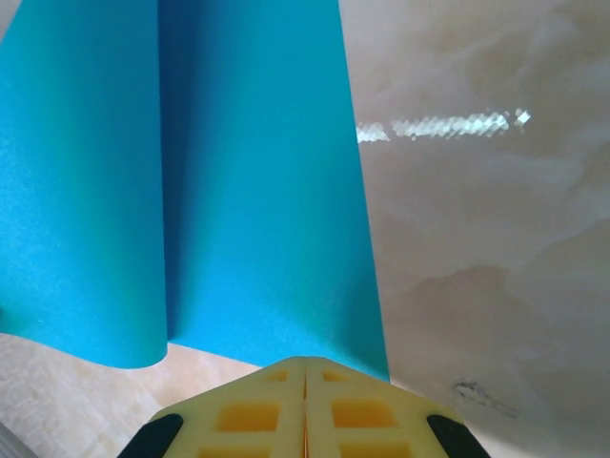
[request] What distance separates the spot at pixel (256, 88) from the camera? [cm] No need to be exact. Just the number.
[reply] 9
[request] Estimate the camera's range to the spot at pixel (527, 418). [cm] No need to be exact. Just the number.
[reply] 8
[request] Estimate how far from the lens the spot at pixel (199, 51) is. [cm] No need to be exact. Just the number.
[reply] 10
[request] which one closer to camera, the spot at pixel (70, 206) or the spot at pixel (330, 426)?
[reply] spot at pixel (330, 426)
[request] What depth would a depth sensor at the camera report for the spot at pixel (419, 111)? [cm] No need to be exact. Just the number.
[reply] 7
[request] What is the depth value of the spot at pixel (375, 266)? [cm] No need to be exact. Just the number.
[reply] 9
